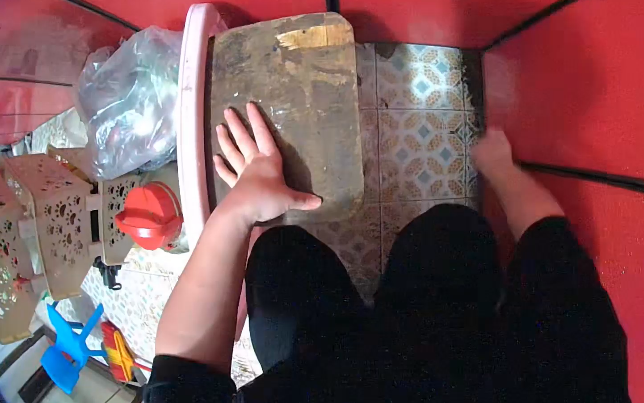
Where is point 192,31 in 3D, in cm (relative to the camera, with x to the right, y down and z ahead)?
(-19.6, -23.2, 30.3)

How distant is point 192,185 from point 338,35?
0.28m

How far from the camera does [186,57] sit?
30.9cm

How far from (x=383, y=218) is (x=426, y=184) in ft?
0.50

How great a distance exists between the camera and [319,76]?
329 millimetres

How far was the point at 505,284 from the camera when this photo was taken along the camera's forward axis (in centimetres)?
52.3

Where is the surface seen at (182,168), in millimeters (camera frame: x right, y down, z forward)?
(-191, -41, 336)

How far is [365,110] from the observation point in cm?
68.9

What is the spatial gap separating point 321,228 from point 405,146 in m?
0.32

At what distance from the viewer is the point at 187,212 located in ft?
1.14

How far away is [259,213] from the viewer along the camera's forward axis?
0.961 feet

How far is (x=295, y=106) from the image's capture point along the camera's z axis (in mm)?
343

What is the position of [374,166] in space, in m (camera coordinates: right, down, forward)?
(0.140, -0.094, 0.720)

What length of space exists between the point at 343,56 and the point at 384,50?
412mm

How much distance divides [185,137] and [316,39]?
8.52 inches

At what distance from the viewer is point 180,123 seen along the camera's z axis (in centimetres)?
32.6

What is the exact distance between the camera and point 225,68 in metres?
0.34

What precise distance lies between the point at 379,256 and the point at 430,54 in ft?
1.95
